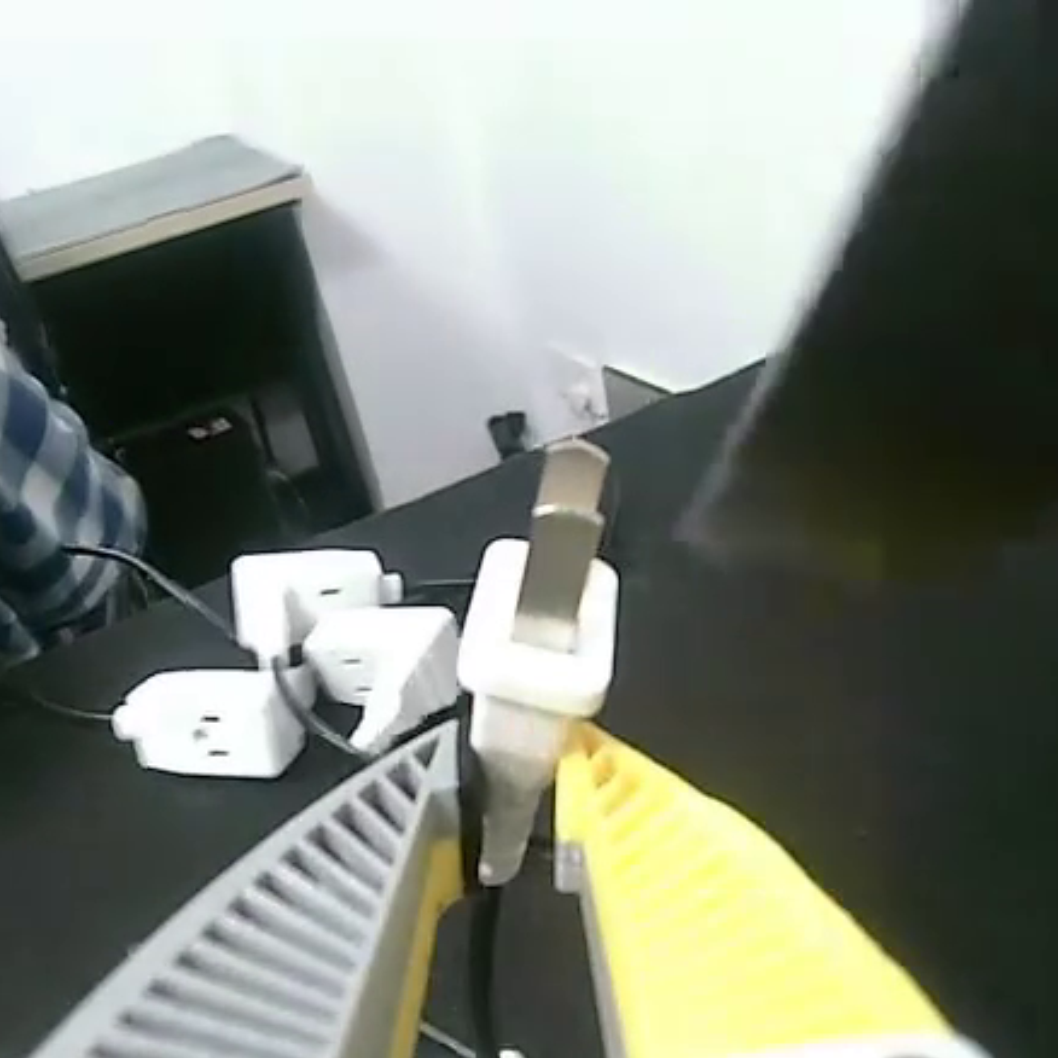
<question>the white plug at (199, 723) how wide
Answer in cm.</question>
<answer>It's about 3.3 cm across.</answer>
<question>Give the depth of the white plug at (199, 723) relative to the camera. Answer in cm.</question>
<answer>About 34.6 cm.</answer>
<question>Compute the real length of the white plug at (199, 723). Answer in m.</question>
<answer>About 0.064 m, I think.</answer>
